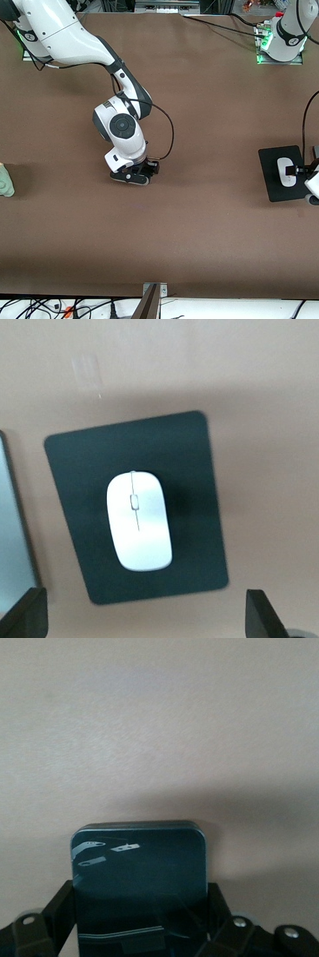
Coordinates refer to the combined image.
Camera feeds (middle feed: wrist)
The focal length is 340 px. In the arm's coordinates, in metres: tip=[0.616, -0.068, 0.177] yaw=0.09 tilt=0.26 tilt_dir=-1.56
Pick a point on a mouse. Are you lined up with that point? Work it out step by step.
Mouse: at (139, 521)
Spot straight below the gripper: (162, 468)
Error right in the picture ≈ -0.024 m
Error up in the picture ≈ -0.057 m
Picture right, in the arm's axes = (cos(yaw), sin(yaw)) = (cos(0.09), sin(0.09)) = (0.996, 0.090)
Picture up, in the arm's axes = (-sin(yaw), cos(yaw)) = (-0.090, 0.996)
Move = error right × picture right + error up × picture up = -0.024 × (0.996, 0.090) + (-0.057) × (-0.090, 0.996) = (-0.019, -0.059) m
Goal = tip + move = (0.616, -0.068) + (-0.019, -0.059) = (0.597, -0.127) m
Length of the move = √((-0.019)² + (-0.059)²) = 0.062 m
Lined up (within 0.02 m)? 0.062 ≥ 0.02, so no
